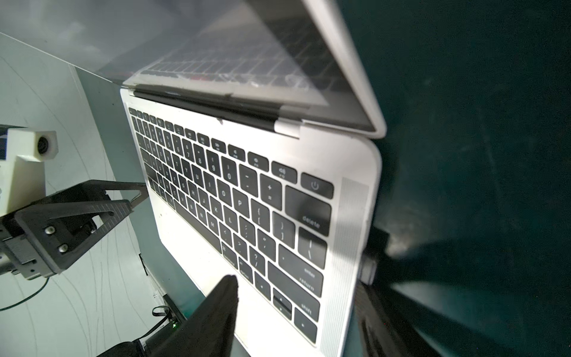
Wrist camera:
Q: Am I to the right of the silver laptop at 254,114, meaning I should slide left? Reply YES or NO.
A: YES
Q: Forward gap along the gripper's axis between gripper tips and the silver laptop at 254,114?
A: roughly 0.05 m
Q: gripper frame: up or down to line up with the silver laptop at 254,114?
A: up
